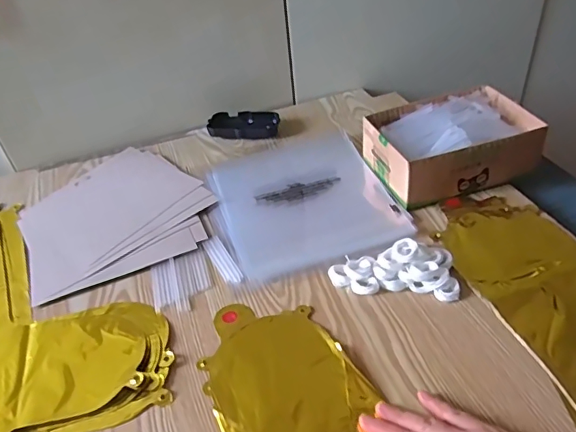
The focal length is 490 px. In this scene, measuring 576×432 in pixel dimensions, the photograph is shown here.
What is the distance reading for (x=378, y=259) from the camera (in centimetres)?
53.2

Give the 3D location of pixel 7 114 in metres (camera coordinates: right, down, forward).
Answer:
(-0.404, -0.147, 0.695)

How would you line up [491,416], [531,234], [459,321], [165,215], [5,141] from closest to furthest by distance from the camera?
1. [491,416]
2. [459,321]
3. [531,234]
4. [165,215]
5. [5,141]

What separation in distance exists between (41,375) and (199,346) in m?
0.155

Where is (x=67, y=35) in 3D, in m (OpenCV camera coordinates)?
(-0.308, -0.253, 0.678)

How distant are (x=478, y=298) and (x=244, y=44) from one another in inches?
20.51

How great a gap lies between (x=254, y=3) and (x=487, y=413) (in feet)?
2.073

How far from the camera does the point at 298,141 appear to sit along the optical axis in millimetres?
759

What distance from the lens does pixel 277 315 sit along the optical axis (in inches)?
19.88

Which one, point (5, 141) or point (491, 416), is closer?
point (491, 416)

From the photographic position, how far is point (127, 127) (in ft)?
2.526

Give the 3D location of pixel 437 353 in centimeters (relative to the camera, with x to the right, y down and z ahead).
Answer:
(13.7, 12.7, 45.9)

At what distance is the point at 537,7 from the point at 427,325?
0.704 meters

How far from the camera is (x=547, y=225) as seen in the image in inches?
22.46

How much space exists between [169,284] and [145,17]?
16.20 inches

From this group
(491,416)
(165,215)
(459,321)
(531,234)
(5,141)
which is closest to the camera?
(491,416)

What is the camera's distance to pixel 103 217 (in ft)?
2.144

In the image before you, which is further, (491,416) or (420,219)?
(420,219)

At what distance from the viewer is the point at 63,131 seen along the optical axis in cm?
73.5

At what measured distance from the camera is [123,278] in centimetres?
56.7

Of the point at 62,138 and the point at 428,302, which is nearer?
the point at 428,302

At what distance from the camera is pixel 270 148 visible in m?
0.753

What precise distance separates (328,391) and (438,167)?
0.958 feet
